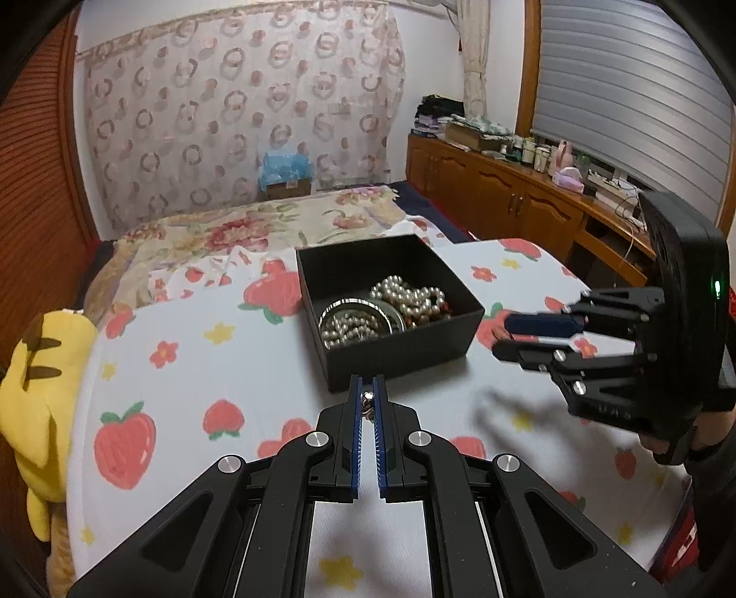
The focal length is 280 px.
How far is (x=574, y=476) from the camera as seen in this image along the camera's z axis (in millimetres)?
153

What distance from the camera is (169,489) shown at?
0.136m

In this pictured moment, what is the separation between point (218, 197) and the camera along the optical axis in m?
1.682

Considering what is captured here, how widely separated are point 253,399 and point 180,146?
6.484 feet

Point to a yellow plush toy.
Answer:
(42, 382)

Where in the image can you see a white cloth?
(193,396)

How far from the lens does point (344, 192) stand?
1.295 meters

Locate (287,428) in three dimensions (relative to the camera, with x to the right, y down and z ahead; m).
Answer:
(-0.058, 0.084, 0.188)

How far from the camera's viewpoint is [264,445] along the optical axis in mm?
176

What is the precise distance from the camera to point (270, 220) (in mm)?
1076

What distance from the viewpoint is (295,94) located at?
1.440 m

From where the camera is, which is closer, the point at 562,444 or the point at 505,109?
the point at 562,444

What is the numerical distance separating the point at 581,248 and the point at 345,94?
1768mm

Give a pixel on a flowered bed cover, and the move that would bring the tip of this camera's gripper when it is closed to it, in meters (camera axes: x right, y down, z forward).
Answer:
(239, 230), offset (-0.507, -0.362, 0.881)

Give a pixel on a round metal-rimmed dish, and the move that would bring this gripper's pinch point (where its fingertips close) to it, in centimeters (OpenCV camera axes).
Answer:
(364, 318), offset (-0.3, -3.0, 11.7)

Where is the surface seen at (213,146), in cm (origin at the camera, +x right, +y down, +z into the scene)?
(-102.5, -110.8, 143.2)

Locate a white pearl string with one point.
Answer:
(407, 295)

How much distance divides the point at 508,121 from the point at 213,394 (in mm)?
2183

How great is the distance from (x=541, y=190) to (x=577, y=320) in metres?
1.331

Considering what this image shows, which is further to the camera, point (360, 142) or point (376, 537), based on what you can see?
point (360, 142)

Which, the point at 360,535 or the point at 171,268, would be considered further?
the point at 171,268

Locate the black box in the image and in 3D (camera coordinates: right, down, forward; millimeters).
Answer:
[405, 354], at (28, 31, 208)

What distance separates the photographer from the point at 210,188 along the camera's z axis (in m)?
1.612
